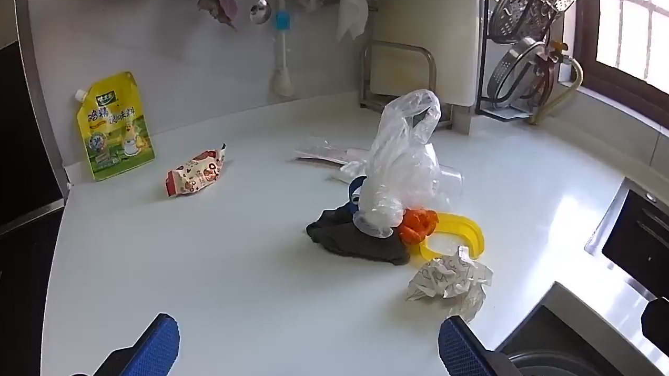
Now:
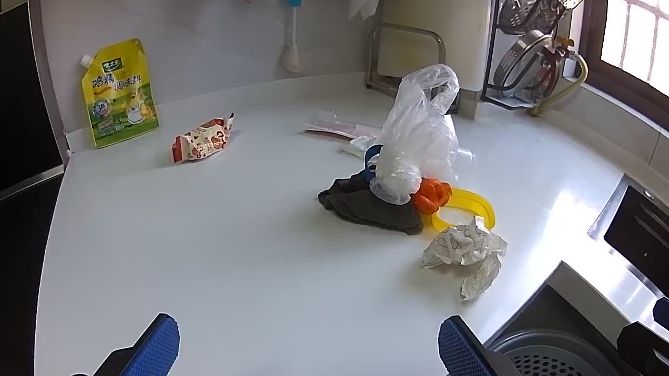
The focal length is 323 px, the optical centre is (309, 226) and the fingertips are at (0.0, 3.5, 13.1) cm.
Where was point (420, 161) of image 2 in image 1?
[402, 194]
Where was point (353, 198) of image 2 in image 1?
[340, 231]
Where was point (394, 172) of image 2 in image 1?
[374, 206]
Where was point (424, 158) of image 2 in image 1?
[405, 190]
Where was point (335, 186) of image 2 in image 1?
[323, 218]
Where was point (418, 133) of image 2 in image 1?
[398, 165]
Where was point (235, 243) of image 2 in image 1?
[226, 278]
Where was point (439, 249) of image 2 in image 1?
[424, 280]
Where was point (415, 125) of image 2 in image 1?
[396, 157]
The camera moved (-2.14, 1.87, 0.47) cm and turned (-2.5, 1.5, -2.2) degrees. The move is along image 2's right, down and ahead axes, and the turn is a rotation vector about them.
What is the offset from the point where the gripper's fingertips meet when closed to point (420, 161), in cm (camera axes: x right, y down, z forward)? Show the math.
Match in image 1: (402, 194)
Lens distortion: too large to triangulate
Estimated depth ≈ 25.7 cm
Right of the camera ≈ 9.3 cm
Down from the camera ≈ -5.5 cm
From the fingertips = (right, down, depth) - fingertips = (9.3, -5.5, 25.7) - (0.0, 3.5, 13.1) = (9.3, -9.0, 12.6) cm
Between the fingers? no
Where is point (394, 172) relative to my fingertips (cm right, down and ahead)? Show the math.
Match in image 1: (374, 206)
Lens distortion: small
With the camera's turn undone = (374, 206) rotated by (2.5, -1.5, 2.2) degrees = (366, 194)
Disparity in x = 366 - 394 = -28 px
Pixels from centre = 366 - 309 = 57 px
Depth = (focal length * move right - pixels from centre * move ahead) / disparity = (323 * (-2.14) - 57 * 0.47) / (-28) = (-691.22 - 26.79) / (-28) = -718.01 / (-28) = 25.6 cm
Right of the camera ≈ 6.9 cm
Down from the camera ≈ -4.5 cm
From the fingertips = (right, down, depth) - fingertips = (6.9, -4.5, 25.6) - (0.0, 3.5, 13.1) = (6.9, -8.0, 12.5) cm
Between the fingers? no
